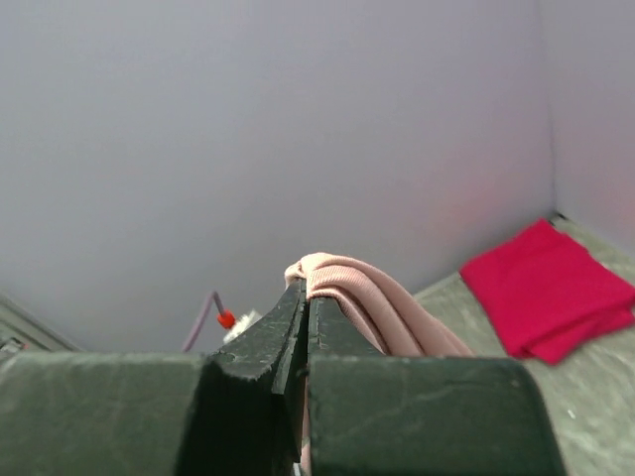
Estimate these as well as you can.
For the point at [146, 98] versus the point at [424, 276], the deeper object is the point at [424, 276].
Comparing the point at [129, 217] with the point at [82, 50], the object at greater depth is the point at [129, 217].
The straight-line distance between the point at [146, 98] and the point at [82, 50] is 9.1 centimeters.
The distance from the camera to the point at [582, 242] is 77.5 centimeters.
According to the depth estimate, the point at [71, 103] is 52.9 centimeters from the camera.
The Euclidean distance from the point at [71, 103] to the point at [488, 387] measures 64.4 centimeters.
